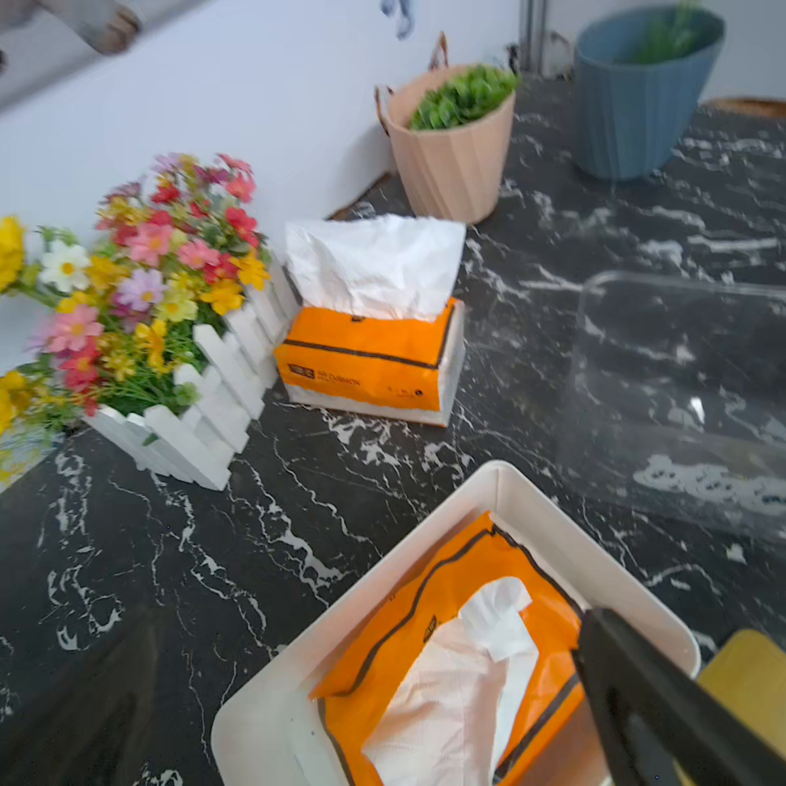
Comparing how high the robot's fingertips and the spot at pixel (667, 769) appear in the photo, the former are higher.
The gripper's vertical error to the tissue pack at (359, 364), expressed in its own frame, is 6.3 centimeters down.
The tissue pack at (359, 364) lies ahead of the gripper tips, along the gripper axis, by 26.9 centimeters.
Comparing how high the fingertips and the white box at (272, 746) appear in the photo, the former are higher.
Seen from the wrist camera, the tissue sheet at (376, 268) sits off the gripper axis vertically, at 0.6 centimeters up.
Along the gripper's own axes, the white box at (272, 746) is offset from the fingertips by 6.1 centimeters left, 21.5 centimeters down and 8.2 centimeters forward.
